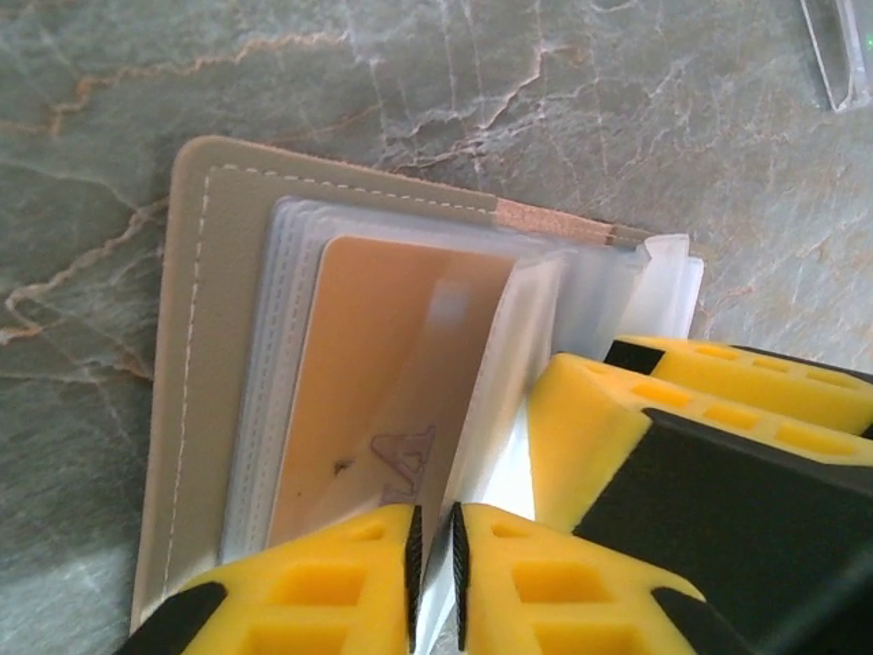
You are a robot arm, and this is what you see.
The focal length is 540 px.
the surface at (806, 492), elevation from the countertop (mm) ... 66
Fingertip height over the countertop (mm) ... 26
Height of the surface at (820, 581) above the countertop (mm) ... 72
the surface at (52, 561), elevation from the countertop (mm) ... 0
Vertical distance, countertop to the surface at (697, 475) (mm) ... 54
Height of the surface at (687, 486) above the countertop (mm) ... 53
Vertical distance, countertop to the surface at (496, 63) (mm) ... 0
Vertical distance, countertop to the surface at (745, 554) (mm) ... 63
